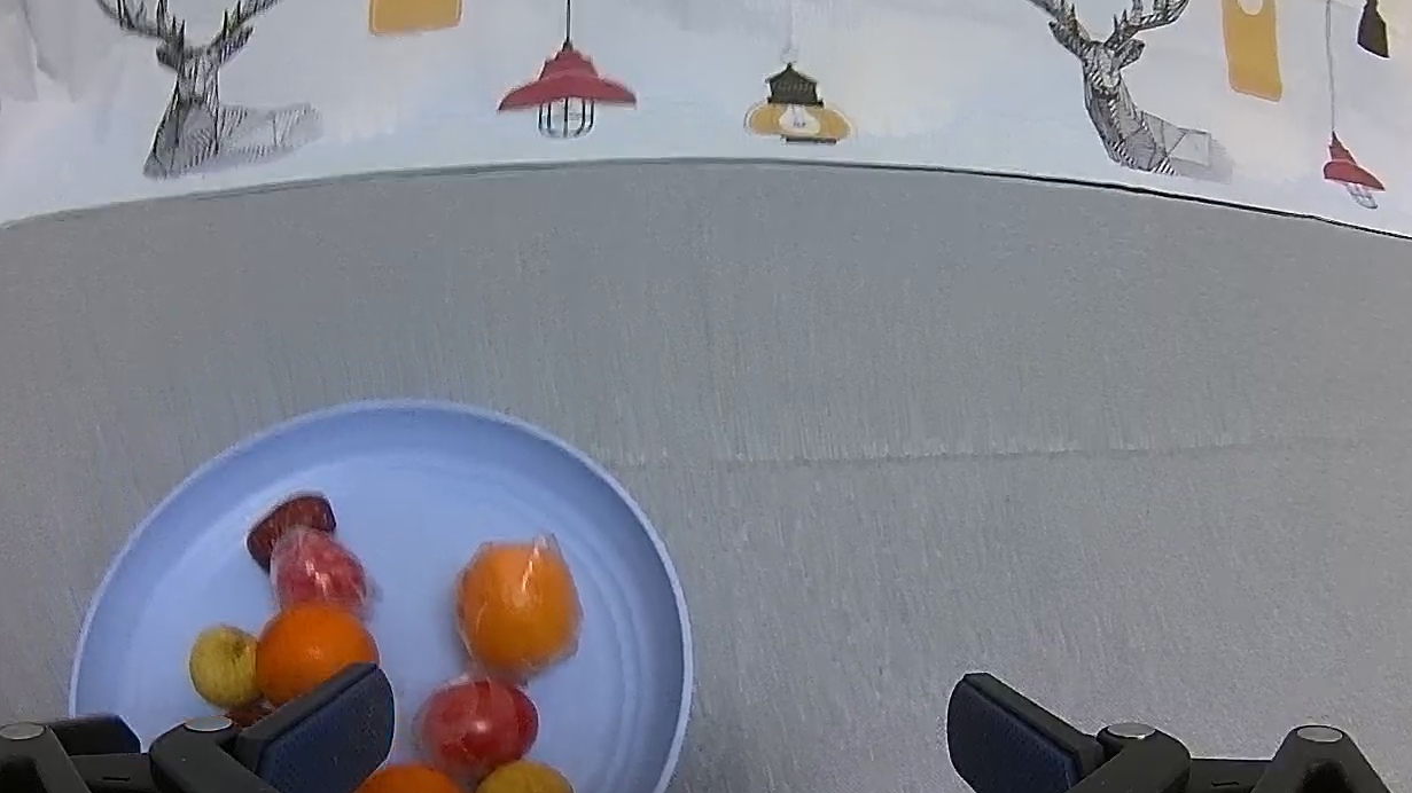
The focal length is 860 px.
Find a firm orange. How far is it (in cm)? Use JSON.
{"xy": [516, 594], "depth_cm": 24.4}
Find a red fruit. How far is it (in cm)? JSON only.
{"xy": [478, 728], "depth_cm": 22.5}
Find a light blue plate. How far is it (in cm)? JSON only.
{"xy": [421, 485], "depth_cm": 29.9}
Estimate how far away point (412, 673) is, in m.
0.258
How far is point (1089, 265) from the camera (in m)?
0.414
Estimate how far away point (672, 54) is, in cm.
48.8
